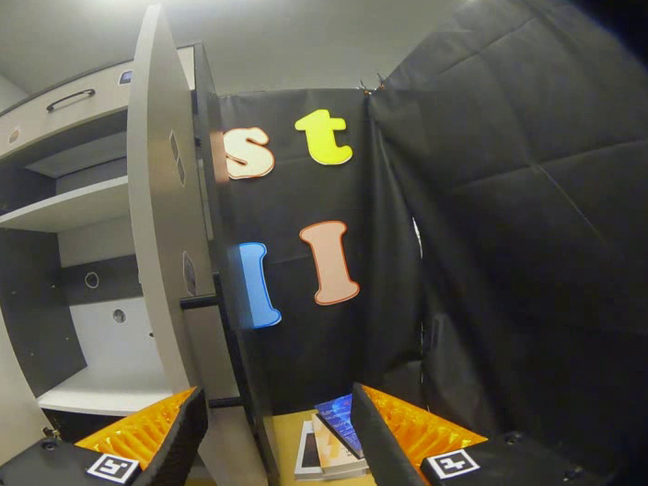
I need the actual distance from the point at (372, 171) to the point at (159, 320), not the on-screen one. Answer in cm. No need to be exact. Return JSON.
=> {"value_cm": 105}
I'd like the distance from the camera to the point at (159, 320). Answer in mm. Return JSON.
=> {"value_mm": 150}
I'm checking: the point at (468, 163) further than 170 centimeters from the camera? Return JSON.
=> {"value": false}
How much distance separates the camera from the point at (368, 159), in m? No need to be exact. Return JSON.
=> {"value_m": 1.10}
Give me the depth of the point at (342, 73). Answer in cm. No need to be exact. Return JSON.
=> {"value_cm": 117}
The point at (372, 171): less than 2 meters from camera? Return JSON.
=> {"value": true}
